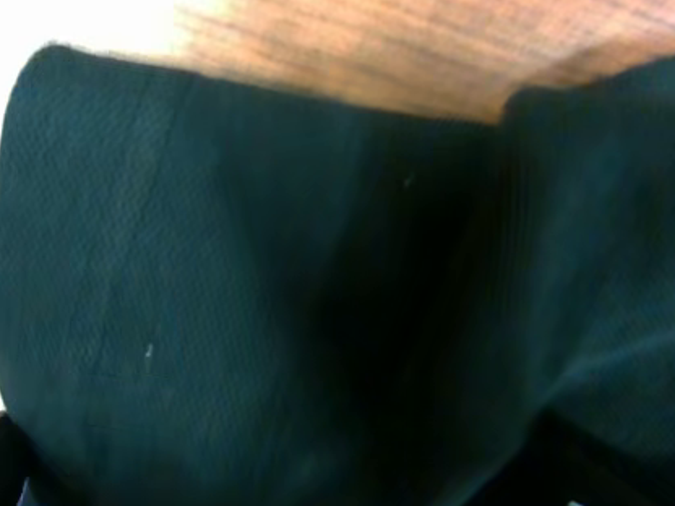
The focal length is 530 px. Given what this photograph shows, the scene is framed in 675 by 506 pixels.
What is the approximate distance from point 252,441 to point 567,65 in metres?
0.085

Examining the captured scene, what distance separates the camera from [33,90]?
7.7 cm

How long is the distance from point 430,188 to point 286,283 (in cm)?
3.0

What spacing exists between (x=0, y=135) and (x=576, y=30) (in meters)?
0.098

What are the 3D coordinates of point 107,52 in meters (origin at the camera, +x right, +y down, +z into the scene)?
(-0.036, -0.031, 0.078)

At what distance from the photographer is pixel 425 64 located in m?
0.090

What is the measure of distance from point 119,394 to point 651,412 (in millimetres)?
94

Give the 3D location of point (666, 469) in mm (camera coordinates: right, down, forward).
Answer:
(58, 39, 101)

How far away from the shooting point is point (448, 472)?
0.090 metres

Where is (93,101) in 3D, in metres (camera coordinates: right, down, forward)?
(-0.038, -0.024, 0.079)

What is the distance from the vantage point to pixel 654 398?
0.101 metres

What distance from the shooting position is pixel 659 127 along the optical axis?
9.4 cm

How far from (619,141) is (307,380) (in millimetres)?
66

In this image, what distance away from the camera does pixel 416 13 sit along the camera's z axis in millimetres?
88

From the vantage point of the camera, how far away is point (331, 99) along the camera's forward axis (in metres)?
0.088

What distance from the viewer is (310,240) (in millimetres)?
90

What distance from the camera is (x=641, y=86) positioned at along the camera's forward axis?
0.098 m

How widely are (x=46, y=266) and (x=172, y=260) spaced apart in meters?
0.021
